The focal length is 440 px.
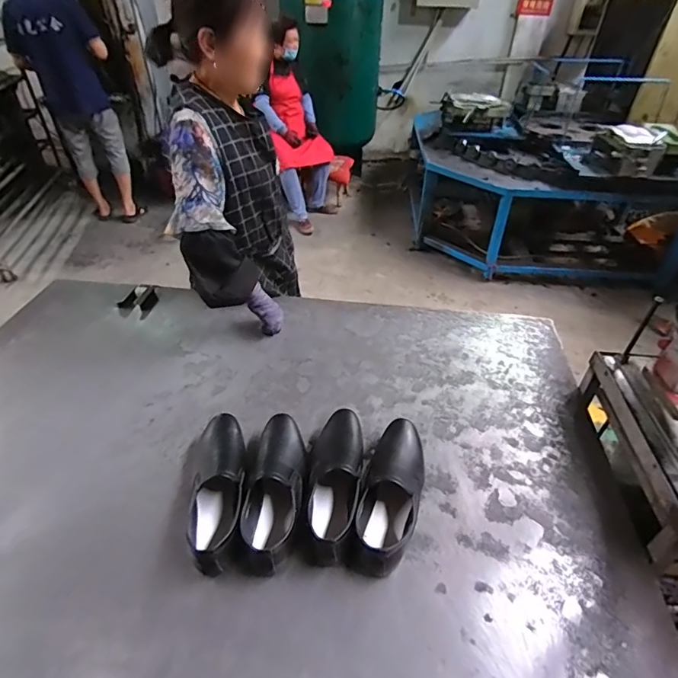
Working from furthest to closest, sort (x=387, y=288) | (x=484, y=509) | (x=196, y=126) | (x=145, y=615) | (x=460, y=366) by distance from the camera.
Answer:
(x=387, y=288) > (x=460, y=366) > (x=196, y=126) > (x=484, y=509) > (x=145, y=615)

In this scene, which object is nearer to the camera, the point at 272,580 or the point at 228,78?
the point at 272,580

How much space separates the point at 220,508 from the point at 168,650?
215mm

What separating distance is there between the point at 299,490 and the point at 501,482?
0.383 m

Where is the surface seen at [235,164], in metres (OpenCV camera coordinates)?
(-0.247, -0.415, 1.053)

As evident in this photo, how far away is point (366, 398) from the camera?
0.990 m

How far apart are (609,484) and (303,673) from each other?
64.9 centimetres

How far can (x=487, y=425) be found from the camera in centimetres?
93.7

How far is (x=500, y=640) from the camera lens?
2.090 feet

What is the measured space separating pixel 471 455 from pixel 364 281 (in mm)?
1921

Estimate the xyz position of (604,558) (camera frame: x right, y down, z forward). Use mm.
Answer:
(441, 364, 737)

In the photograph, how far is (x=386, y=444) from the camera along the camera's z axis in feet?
2.781

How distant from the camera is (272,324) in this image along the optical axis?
112.4cm

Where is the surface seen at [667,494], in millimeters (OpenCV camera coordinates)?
(533, 251, 720)

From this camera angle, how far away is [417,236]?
2.876 m

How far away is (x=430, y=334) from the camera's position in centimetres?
116.8

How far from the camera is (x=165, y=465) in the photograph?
33.30 inches

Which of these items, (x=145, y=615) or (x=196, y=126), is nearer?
(x=145, y=615)

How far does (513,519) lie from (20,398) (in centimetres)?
103.7

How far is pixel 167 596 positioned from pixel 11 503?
34.6 cm

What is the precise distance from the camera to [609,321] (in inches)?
95.58

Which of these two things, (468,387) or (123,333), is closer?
(468,387)

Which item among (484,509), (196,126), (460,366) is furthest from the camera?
(460,366)
